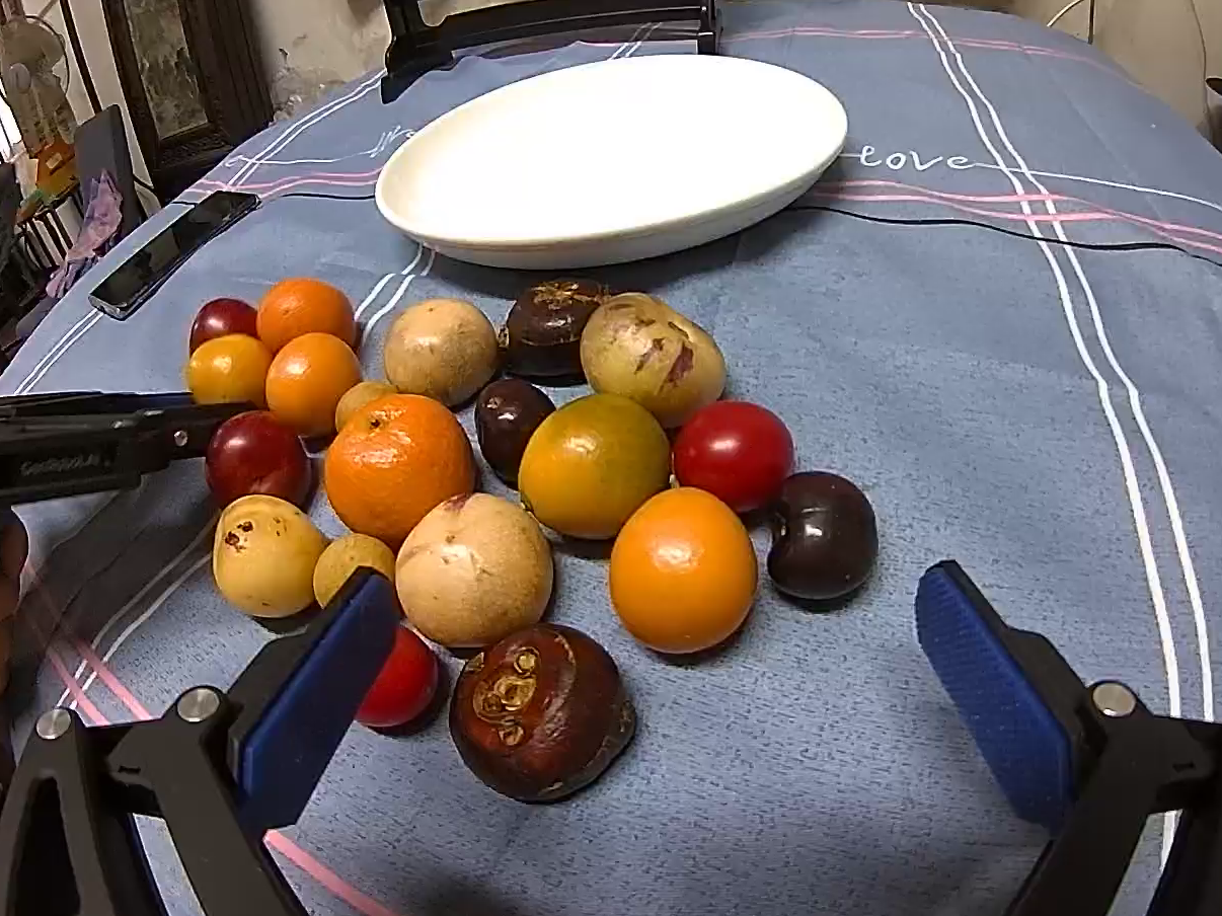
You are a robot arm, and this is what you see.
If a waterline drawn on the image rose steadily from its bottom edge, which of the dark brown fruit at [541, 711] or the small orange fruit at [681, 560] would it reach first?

the dark brown fruit

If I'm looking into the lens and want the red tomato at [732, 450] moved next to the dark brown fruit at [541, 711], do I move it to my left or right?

right

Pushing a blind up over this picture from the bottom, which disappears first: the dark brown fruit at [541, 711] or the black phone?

the dark brown fruit

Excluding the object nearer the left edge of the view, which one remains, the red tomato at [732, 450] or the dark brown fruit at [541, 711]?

the red tomato

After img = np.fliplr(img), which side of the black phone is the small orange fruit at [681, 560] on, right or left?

left

